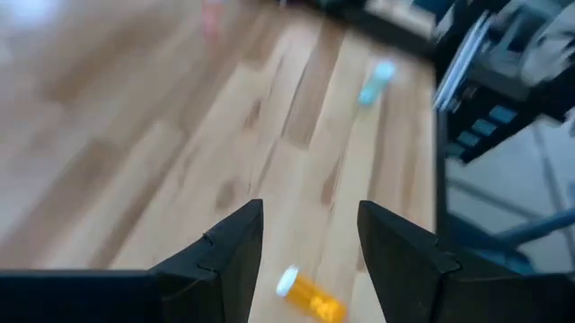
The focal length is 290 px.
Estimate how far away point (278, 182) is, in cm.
33.3
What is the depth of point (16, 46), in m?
0.32
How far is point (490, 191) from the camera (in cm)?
166.0
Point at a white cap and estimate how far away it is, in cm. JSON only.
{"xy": [288, 277], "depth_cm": 26.6}
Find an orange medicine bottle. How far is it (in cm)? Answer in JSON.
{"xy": [302, 292], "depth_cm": 26.9}
